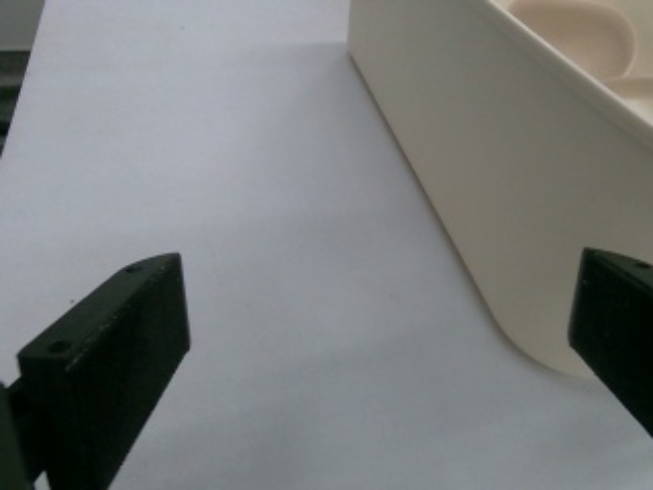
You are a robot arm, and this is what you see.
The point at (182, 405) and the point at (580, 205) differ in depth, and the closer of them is the point at (580, 205).
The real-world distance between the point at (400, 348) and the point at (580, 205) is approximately 0.076 metres.
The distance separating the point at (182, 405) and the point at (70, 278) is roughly 0.067 metres.
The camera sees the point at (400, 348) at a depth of 0.159 metres.
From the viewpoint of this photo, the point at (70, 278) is 0.163 metres away.
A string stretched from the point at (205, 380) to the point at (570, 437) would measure 0.121 metres.
